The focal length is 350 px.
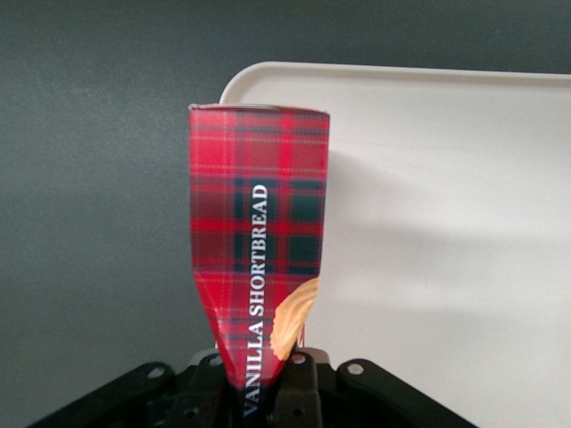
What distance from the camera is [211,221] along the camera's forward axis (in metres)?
0.10

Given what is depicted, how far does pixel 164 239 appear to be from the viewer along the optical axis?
242 millimetres

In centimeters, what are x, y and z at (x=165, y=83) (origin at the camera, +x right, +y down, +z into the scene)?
(-8.2, -9.0, 22.9)

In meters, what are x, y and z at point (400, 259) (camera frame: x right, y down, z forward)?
(0.078, 0.029, 0.242)

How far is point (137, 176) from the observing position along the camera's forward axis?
0.24m

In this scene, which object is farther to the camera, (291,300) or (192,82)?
(192,82)

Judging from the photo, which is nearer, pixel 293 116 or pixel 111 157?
pixel 293 116

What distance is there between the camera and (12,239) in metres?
0.24

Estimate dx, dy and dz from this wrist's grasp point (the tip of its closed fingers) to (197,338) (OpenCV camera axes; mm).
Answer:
(-54, 35, 87)

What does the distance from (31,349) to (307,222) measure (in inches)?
10.20

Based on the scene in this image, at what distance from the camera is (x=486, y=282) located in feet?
0.80

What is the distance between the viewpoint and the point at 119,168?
0.773 feet

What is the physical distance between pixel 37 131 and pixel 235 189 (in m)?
0.21

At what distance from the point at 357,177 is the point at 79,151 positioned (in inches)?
7.46

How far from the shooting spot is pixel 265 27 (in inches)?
8.90

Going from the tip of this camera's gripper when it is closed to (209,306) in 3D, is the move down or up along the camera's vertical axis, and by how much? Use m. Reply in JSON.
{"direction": "up", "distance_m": 0.026}

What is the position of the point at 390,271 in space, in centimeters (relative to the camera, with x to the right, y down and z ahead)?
(7.2, 3.7, 24.3)

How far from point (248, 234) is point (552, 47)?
0.841 feet

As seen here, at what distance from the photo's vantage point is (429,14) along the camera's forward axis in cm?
22.7

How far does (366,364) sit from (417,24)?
21.9 centimetres

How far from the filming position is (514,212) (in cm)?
23.8

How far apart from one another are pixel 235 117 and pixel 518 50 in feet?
0.76

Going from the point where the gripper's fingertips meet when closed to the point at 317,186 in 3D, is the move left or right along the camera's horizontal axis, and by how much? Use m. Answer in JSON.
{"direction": "right", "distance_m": 0.021}

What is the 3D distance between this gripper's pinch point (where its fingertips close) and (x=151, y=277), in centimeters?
11.8

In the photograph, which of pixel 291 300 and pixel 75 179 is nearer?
pixel 291 300
